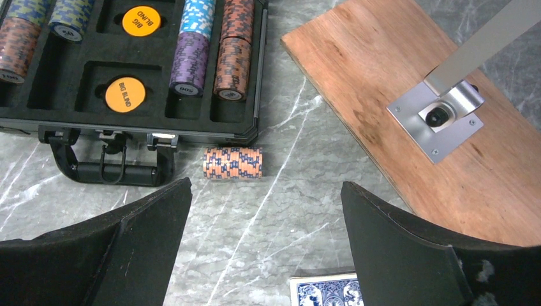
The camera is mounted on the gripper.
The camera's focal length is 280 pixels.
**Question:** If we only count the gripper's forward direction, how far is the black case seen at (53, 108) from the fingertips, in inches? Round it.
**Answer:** 7 in

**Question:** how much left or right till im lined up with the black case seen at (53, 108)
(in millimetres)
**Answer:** 267 mm to the left

